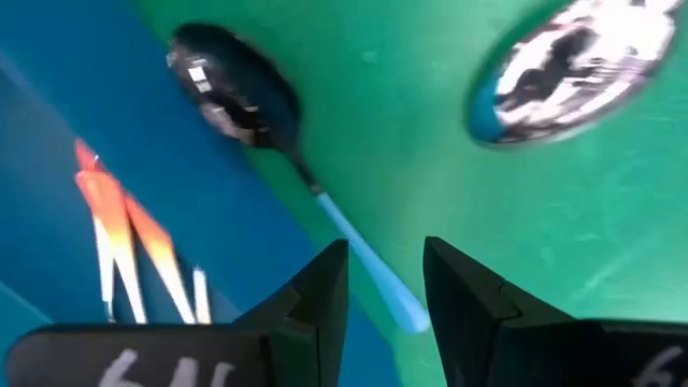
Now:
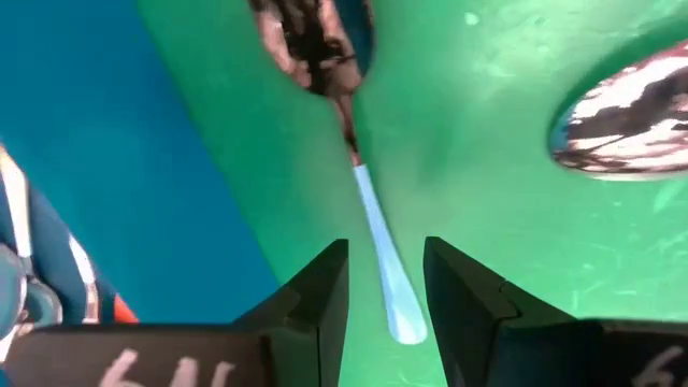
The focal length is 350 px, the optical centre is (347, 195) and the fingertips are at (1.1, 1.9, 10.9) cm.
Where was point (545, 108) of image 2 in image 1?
[458, 96]
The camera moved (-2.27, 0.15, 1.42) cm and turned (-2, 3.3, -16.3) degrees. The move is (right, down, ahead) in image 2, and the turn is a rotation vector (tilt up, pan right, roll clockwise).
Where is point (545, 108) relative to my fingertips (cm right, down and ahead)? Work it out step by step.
Same point in image 1: (458, 96)
Lens distortion: small
Corrected for the turn = (458, 96) rotated by (2, -3.3, 16.3) degrees = (462, 117)
Shift in x = 462 − 545 = -83 px
Pixels from centre = 462 − 347 = 115 px
Depth = (focal length × move right − pixels from centre × move ahead) / shift = (350 × (-2.27) − 115 × 1.42) / (-83) = (-794.5 − 163.3) / (-83) = -957.8 / (-83) = 11.5 cm
Right of the camera = (x − centre x) × depth / focal length = (545 − 347) × 11.5 / 350 = 6.5 cm
Down from the camera = (y − centre y) × depth / focal length = (108 − 195) × 11.5 / 350 = -2.9 cm
Offset = (right, down, depth) − fingertips = (6.5, -2.9, 11.5) − (1.1, 1.9, 10.9) = (5.4, -4.8, 0.6) cm
Between the fingers? no
